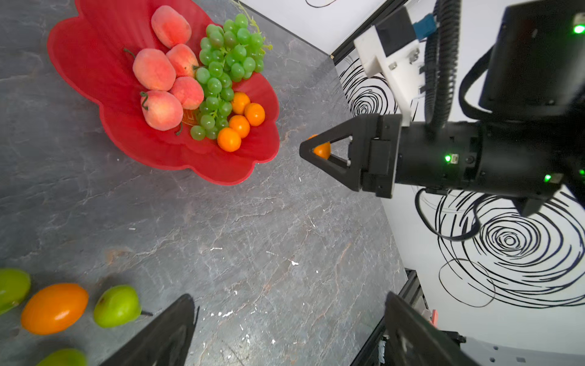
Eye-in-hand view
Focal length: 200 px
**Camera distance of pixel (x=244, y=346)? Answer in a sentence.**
It's roughly 250 mm from the lens.

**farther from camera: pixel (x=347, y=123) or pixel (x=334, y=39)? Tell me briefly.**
Pixel (x=334, y=39).

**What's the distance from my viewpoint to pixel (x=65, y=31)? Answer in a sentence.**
The depth is 182 mm.

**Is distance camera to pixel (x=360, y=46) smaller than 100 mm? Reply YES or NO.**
NO

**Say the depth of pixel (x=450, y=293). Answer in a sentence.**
It's roughly 586 mm from the lens.

